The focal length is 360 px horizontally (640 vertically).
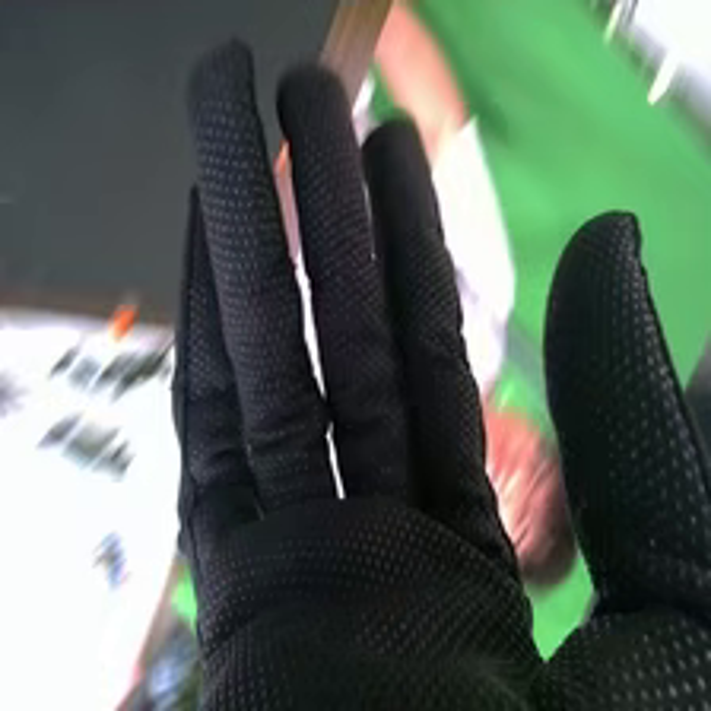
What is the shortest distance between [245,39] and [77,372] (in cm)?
15.5

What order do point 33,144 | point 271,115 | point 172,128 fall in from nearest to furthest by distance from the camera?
point 33,144, point 172,128, point 271,115

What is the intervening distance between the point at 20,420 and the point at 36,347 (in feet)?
0.10

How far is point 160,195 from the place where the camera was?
0.712ft

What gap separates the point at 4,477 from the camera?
0.20 m

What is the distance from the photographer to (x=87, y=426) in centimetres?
23.9

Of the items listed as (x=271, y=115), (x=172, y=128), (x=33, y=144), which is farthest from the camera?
(x=271, y=115)

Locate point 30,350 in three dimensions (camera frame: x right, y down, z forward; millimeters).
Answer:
(-169, -1, 182)

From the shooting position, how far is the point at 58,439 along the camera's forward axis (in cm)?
22.2

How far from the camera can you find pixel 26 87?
139 millimetres

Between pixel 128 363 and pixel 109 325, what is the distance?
0.106ft

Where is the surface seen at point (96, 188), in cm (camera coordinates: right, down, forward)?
(-13.3, -4.7, 18.0)

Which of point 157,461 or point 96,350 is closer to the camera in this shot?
point 96,350

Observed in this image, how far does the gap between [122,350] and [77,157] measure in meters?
0.10

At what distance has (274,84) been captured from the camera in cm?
27.0

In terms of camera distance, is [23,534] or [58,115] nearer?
[58,115]

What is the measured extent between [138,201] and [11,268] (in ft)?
0.20

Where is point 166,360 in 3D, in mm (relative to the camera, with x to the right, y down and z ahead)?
(-155, 3, 288)

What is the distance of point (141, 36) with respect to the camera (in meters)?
0.17

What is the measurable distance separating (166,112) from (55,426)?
128 mm

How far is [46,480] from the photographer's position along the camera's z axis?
0.743ft

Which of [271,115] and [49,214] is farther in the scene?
[271,115]

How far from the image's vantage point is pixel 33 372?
7.43 inches
